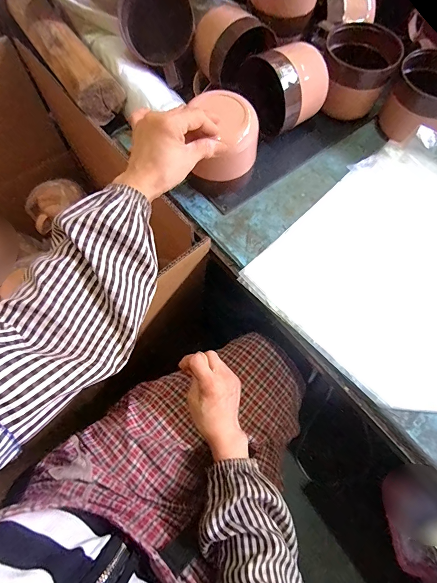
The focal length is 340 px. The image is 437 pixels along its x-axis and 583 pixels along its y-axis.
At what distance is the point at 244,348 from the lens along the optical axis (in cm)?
50.9

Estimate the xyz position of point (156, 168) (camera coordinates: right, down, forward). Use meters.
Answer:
(-0.069, -0.135, 0.369)

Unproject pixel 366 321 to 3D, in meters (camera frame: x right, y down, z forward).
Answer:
(0.197, 0.040, 0.448)

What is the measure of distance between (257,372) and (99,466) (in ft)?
0.795

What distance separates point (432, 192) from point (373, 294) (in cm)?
17.8

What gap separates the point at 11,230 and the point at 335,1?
84.2 cm

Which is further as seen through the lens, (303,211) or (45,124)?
(45,124)

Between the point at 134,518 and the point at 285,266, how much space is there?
1.192ft

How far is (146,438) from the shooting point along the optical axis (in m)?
0.439

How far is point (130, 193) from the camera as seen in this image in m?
0.363

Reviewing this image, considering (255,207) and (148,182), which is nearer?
(148,182)

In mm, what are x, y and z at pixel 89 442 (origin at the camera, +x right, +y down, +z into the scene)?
(-174, 203, 452)

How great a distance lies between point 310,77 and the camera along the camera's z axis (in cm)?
46.6

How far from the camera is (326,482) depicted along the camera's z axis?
2.972 feet

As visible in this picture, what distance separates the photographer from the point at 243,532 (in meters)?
0.369

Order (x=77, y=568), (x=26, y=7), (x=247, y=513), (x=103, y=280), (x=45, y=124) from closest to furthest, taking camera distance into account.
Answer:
(x=77, y=568) < (x=103, y=280) < (x=247, y=513) < (x=26, y=7) < (x=45, y=124)

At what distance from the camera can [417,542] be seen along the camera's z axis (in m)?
0.724

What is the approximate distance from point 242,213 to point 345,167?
17.9cm

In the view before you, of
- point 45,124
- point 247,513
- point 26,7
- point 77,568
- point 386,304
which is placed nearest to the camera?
point 77,568

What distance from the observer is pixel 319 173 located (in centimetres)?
51.0

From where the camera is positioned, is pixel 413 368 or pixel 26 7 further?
pixel 26 7

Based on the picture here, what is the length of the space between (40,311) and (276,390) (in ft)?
1.097

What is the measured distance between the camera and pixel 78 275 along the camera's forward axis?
1.143 ft
